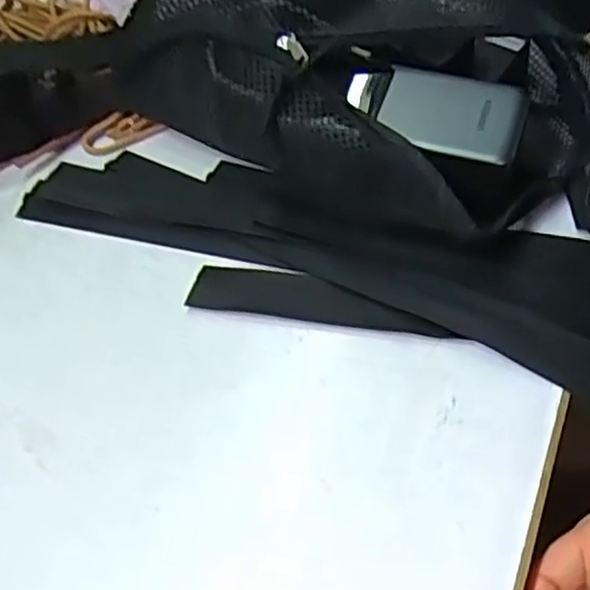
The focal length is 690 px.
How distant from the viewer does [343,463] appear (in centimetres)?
32.1

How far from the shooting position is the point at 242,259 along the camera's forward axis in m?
0.394

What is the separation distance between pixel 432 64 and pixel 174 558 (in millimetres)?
294

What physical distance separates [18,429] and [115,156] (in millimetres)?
180

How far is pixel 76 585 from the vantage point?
1.014ft

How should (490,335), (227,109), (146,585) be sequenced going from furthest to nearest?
(227,109)
(490,335)
(146,585)

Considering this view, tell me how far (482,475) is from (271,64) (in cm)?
24.0

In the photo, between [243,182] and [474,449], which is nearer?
[474,449]

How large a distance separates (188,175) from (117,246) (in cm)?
6.2

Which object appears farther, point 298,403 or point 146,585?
point 298,403

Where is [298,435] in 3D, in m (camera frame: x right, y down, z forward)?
(0.001, 0.068, 0.333)

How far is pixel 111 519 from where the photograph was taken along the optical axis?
323 millimetres

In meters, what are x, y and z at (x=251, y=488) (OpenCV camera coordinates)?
(-0.020, 0.091, 0.322)

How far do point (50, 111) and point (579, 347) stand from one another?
1.103 ft

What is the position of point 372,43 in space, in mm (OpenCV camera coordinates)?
(44, -135, 398)

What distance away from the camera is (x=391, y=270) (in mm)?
370

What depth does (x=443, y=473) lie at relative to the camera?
1.032 feet

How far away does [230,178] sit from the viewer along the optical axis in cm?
43.2

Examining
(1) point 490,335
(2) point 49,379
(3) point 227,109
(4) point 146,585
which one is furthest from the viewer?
(3) point 227,109

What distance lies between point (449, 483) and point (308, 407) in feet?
0.256

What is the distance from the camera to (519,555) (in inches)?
11.23

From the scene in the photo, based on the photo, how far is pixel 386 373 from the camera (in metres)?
0.341

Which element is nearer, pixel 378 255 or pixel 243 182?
pixel 378 255
